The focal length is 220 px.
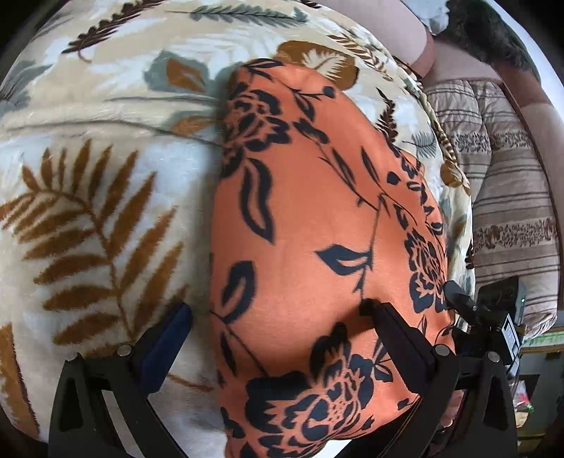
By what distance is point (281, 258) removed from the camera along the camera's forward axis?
0.281 ft

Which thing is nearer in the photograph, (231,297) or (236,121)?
(231,297)

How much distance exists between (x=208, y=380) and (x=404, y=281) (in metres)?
0.13

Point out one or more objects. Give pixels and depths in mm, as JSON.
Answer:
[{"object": "leaf-patterned fleece blanket", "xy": [99, 197], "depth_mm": 90}]

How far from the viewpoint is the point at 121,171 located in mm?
97

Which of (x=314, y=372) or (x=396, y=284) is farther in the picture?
(x=396, y=284)

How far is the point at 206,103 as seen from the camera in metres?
0.13

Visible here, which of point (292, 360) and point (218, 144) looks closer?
point (292, 360)

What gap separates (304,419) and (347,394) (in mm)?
27

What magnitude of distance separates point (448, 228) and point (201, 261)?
1.268 feet

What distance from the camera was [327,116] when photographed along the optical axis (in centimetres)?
12.5

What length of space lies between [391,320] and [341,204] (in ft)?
0.20

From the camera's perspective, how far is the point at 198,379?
9.8 centimetres

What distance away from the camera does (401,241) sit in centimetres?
12.3

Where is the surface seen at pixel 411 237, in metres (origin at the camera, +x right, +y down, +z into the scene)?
(0.092, -0.004, 0.134)

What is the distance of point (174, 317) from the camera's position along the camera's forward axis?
0.296 feet

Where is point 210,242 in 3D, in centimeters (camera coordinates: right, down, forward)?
(-4.0, 0.0, 11.7)

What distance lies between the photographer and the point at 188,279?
4.29 inches
